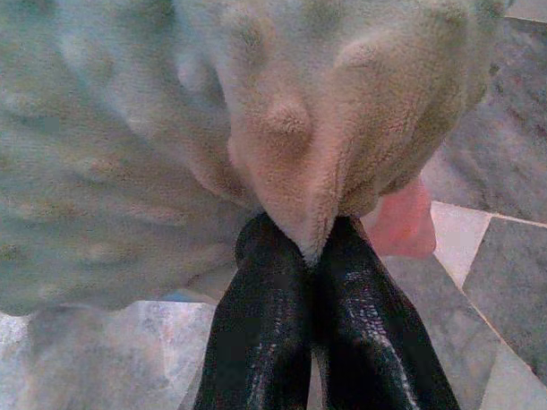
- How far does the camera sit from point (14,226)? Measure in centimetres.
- Roughly 10 centimetres.
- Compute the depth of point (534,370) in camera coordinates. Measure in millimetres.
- Close to 430 millimetres.
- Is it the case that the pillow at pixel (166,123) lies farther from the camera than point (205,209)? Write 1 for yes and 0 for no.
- 0
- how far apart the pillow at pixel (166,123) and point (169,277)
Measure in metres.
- 0.06 metres or so.
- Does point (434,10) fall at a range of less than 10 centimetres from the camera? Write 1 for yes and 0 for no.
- 1
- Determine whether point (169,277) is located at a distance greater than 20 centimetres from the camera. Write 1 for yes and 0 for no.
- 0
